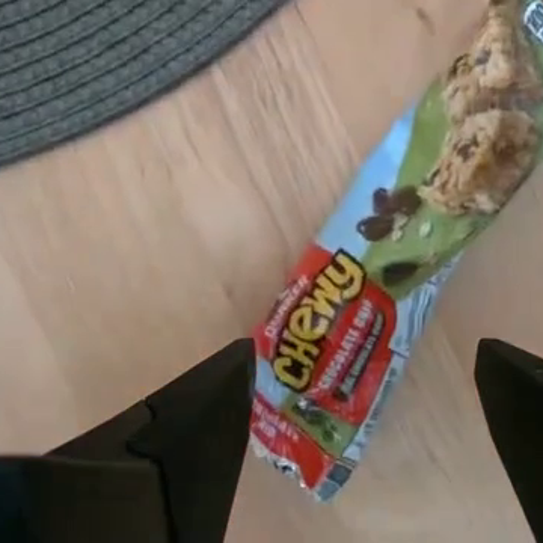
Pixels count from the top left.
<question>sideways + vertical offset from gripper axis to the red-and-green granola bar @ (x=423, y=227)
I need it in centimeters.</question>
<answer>It's 1.1 centimeters right and 2.9 centimeters up in the gripper's frame.</answer>
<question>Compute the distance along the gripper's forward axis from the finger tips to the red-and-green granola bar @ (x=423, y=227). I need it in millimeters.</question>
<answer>That'd be 5 millimeters.</answer>
